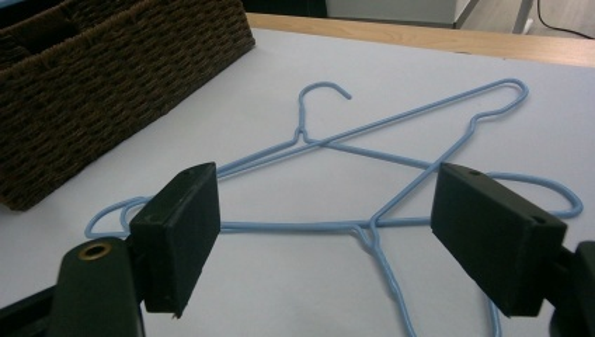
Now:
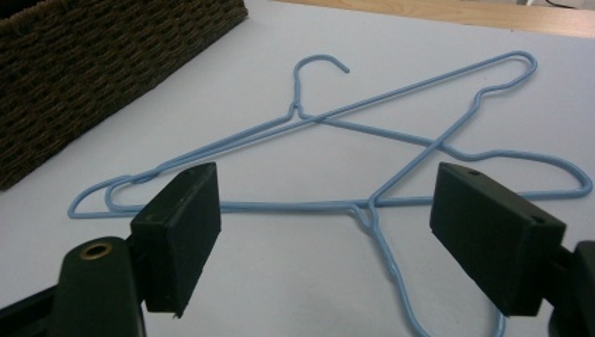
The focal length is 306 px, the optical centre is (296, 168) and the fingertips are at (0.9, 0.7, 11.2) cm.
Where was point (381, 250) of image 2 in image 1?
[382, 268]
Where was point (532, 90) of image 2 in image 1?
[524, 115]
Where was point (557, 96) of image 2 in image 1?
[548, 121]
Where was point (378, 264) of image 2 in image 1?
[379, 282]
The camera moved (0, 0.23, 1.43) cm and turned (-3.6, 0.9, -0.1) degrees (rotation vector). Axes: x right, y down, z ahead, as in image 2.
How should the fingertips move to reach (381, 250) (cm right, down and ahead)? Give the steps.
Same point in image 1: (382, 268)
Lens distortion: small
Without the rotation = (382, 268) rotated by (3.6, -0.9, 0.1) degrees = (375, 247)
Disparity in x = 375 − 381 = -6 px, too small to triangulate
Estimated depth ≈ 19.4 cm
Right of the camera = (x − centre x) × depth / focal length = (381 − 296) × 19.4 / 306 = 5.4 cm
Down from the camera = (y − centre y) × depth / focal length = (250 − 168) × 19.4 / 306 = 5.2 cm
From the fingertips = (right, down, depth) − fingertips = (5.4, 5.2, 19.4) − (0.9, 0.7, 11.2) = (4.5, 4.5, 8.2) cm
Between the fingers? no
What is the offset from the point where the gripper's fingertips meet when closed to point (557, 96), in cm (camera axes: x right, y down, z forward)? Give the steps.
Same point in image 1: (548, 121)
Lens distortion: small
Without the rotation = (548, 121) rotated by (3.6, -0.9, 0.1) degrees = (543, 102)
Disparity in x = 543 − 557 = -14 px
Pixels from centre = 543 − 296 = 247 px
Depth = (focal length × move right − pixels from centre × move ahead) / disparity = (306 × 0 − 247 × 1.43) / (-14) = (0 − 353.21) / (-14) = -353.21 / (-14) = 25.2 cm
Right of the camera ≈ 21.7 cm
Down from the camera ≈ -6.0 cm
From the fingertips = (right, down, depth) − fingertips = (21.7, -6.0, 25.2) − (0.9, 0.7, 11.2) = (20.8, -6.7, 14.0) cm
Between the fingers? no
